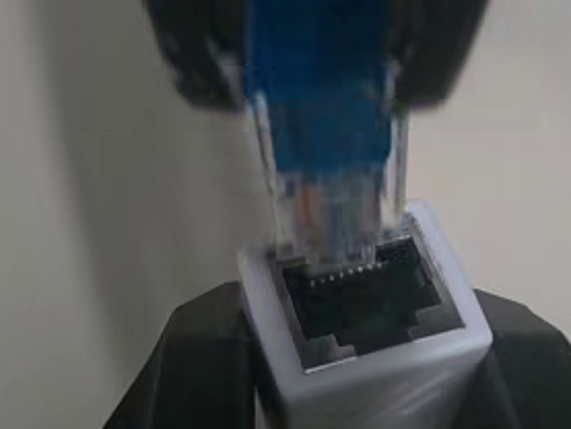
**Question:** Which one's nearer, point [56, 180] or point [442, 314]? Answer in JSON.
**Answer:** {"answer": "point [442, 314]"}

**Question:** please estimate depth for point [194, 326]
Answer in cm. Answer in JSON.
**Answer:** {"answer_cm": 8.0}

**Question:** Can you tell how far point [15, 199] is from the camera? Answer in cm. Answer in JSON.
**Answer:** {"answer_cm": 11.6}

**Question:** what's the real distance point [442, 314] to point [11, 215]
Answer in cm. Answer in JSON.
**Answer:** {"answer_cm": 6.7}

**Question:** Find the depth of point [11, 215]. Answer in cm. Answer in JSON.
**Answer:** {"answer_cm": 11.5}

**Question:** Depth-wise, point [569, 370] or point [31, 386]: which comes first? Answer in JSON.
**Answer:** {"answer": "point [569, 370]"}

